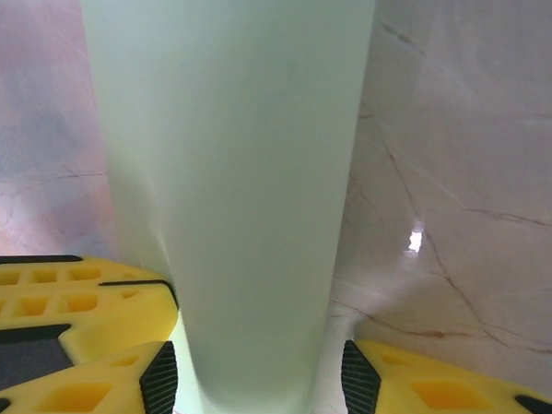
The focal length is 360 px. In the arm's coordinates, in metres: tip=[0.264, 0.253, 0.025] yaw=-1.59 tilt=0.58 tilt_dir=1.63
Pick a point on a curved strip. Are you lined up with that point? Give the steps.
Curved strip: pixel (239, 184)
Going straight down, the gripper lands at: (278, 333)
Error right in the picture: about -0.011 m
Error up in the picture: about 0.042 m
Picture right, in the arm's axes = (cos(yaw), sin(yaw)) = (cos(-1.59), sin(-1.59)) = (-0.019, -1.000)
Picture up, in the arm's axes = (-sin(yaw), cos(yaw)) = (1.000, -0.019)
Move = error right * picture right + error up * picture up = -0.011 * (-0.019, -1.000) + 0.042 * (1.000, -0.019) = (0.042, 0.010) m
Target = tip + move = (0.264, 0.253) + (0.042, 0.010) = (0.306, 0.263) m
Length of the move = sqrt(0.042^2 + 0.010^2) = 0.043 m
Lined up (within 0.02 m)? 0.043 >= 0.02, so no
